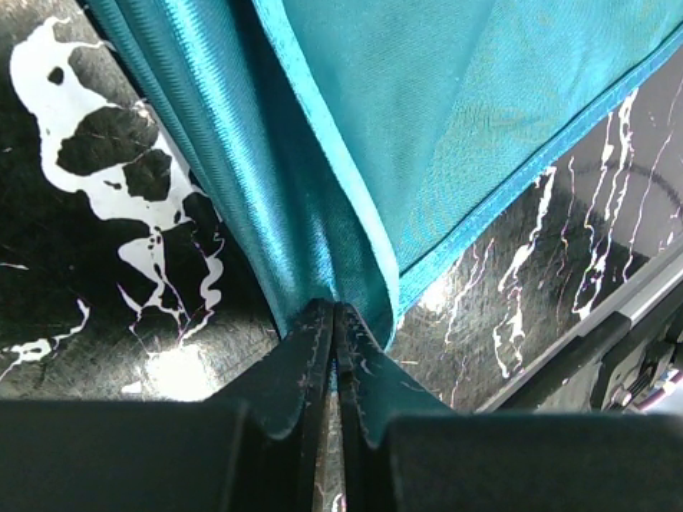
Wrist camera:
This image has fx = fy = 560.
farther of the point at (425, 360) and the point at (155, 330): The point at (425, 360).
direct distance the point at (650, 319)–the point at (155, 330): 33.6 cm.
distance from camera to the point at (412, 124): 14.3 cm.
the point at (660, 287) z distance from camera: 35.8 cm.
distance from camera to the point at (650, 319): 35.7 cm.
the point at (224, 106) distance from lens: 10.3 cm.
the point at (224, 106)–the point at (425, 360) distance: 13.2 cm.
